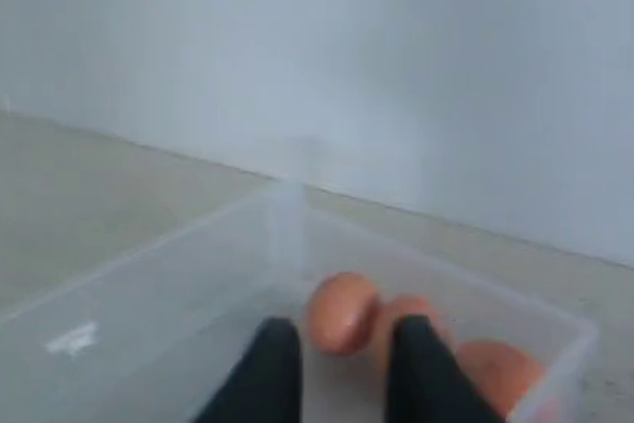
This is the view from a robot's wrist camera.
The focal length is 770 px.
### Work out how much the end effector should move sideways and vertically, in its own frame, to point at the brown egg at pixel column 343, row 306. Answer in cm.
0.2 centimetres left, 14.7 centimetres down

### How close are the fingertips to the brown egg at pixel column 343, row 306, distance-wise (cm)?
32.4 centimetres

